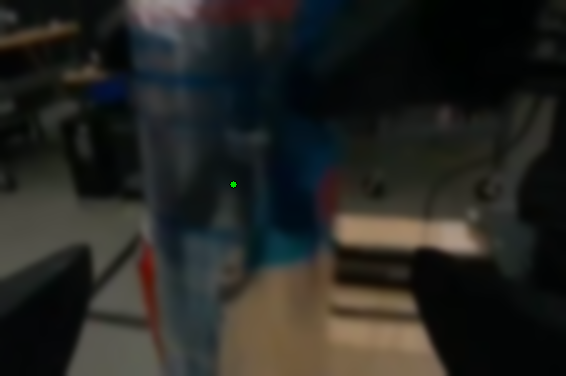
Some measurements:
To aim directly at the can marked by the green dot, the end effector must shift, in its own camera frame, up.
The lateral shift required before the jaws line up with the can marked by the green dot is 0.006 m left.
